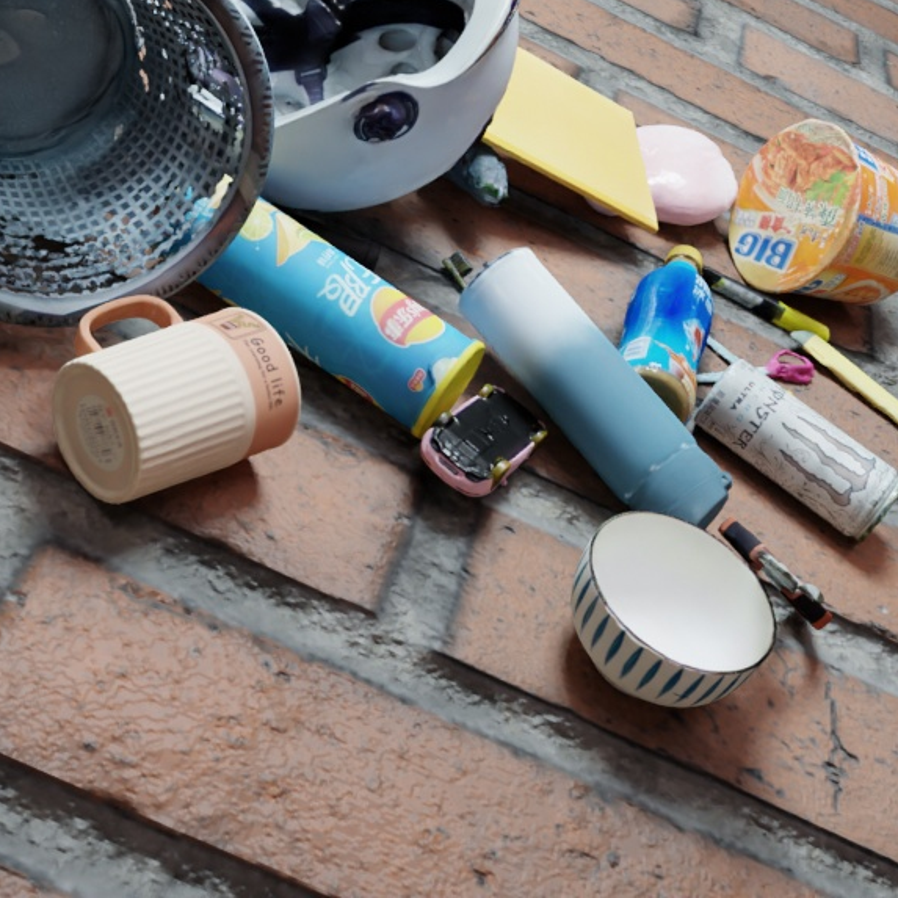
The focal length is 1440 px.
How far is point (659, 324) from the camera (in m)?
1.026
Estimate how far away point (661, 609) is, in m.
0.781
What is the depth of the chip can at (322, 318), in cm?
90.2
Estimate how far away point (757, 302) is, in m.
1.190
